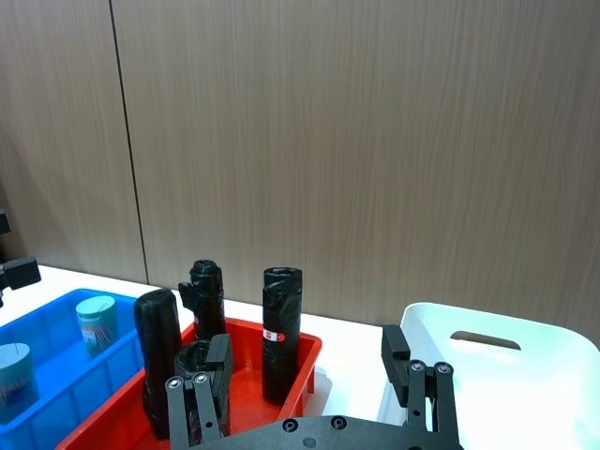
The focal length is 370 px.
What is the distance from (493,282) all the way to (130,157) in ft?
2.095

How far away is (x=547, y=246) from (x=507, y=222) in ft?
0.197

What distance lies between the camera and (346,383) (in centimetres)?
48.8

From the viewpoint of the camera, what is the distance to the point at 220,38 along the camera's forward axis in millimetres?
555

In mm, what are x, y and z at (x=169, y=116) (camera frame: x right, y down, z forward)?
(-218, -184, 621)

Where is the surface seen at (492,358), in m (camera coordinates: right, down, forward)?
(0.237, 0.162, 0.446)

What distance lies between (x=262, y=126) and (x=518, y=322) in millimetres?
437

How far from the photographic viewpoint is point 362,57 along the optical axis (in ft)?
1.648

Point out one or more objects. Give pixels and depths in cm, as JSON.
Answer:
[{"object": "blue box", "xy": [52, 313], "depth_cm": 53.0}, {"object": "cotton swabs", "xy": [97, 307], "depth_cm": 50.0}, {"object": "teal printed label", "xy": [97, 329], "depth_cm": 49.6}]

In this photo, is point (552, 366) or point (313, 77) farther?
point (313, 77)

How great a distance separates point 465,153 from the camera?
49.8 centimetres

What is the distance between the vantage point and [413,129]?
51.0 centimetres

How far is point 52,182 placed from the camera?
0.738 m

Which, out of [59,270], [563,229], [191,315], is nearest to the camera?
[563,229]

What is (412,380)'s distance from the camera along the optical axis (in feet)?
0.438

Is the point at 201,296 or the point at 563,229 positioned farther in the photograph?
the point at 563,229

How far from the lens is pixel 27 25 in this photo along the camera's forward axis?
643mm

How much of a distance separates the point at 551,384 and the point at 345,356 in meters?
0.253
